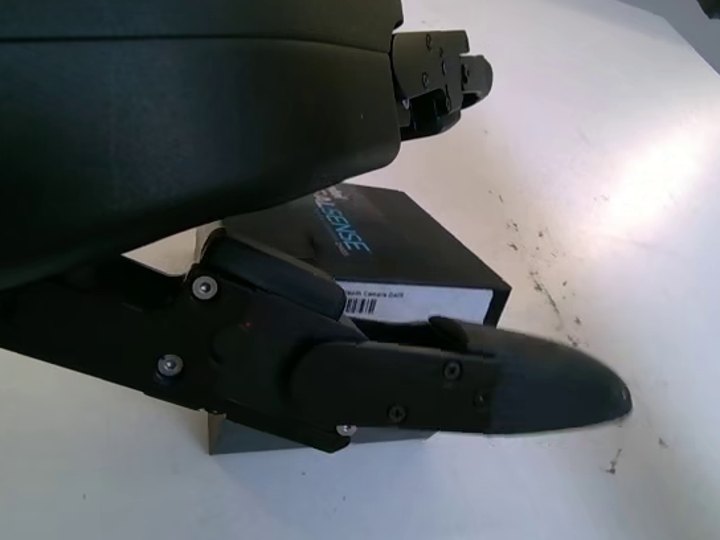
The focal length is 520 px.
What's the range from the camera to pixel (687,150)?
Depth: 55.0cm.
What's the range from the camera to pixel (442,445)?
Depth: 22.0cm.
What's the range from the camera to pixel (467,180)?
Depth: 35.2cm.
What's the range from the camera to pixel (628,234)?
Depth: 39.2cm.
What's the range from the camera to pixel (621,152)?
Depth: 47.7cm.
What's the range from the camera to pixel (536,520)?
Depth: 21.6cm.
